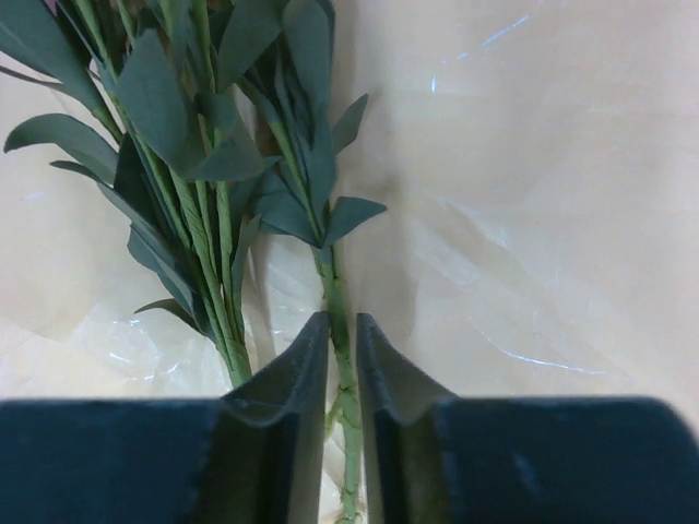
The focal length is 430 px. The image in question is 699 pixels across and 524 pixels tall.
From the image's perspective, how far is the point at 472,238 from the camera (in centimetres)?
14.6

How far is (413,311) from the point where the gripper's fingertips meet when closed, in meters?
0.025

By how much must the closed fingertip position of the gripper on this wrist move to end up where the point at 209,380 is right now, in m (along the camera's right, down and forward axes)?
(-0.048, 0.022, 0.004)

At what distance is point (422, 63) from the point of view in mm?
135

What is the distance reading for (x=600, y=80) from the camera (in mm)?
136

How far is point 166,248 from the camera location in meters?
0.117

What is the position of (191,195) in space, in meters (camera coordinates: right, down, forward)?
(-0.041, -0.018, 0.113)

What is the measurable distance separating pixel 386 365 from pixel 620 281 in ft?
0.335

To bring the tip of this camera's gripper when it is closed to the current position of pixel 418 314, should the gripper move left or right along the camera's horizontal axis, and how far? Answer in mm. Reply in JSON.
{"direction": "right", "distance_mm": 27}

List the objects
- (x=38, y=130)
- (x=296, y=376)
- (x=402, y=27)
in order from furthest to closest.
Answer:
(x=402, y=27) > (x=38, y=130) > (x=296, y=376)

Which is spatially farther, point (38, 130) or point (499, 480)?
point (38, 130)

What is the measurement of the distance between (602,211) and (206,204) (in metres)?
0.127

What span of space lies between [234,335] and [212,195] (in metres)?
0.044

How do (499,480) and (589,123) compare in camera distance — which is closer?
(499,480)

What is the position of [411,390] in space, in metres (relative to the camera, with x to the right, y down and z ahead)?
(0.012, 0.024, 0.081)

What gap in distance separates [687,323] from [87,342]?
213mm

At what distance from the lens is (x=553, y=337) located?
0.498ft

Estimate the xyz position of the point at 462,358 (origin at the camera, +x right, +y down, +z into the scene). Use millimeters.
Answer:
(41, 35, 154)

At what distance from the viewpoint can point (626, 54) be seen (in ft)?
0.439

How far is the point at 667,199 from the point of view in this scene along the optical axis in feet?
0.466

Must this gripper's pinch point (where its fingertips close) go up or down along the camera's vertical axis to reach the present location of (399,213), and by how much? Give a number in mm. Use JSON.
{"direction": "up", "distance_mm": 37}

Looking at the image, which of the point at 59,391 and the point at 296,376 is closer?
the point at 296,376

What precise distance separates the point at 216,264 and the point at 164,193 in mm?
24

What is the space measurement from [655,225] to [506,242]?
51 mm

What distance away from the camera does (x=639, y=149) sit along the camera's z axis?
0.457ft

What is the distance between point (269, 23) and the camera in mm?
111

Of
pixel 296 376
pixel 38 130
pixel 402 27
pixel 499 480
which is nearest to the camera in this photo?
pixel 499 480
